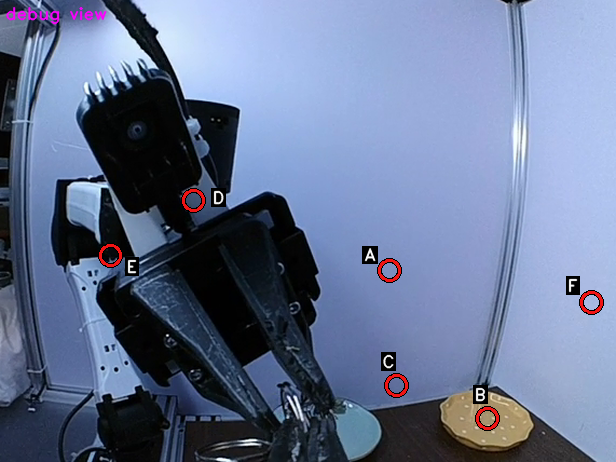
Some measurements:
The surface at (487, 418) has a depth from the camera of 604 mm.
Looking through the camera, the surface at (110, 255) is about 249 mm away.
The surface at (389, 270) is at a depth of 713 mm.
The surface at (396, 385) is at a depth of 759 mm.
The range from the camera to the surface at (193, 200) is 161 mm.
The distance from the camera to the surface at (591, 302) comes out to 537 mm.
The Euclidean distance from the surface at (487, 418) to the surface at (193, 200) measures 715 mm.
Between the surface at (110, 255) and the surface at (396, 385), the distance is 700 mm.
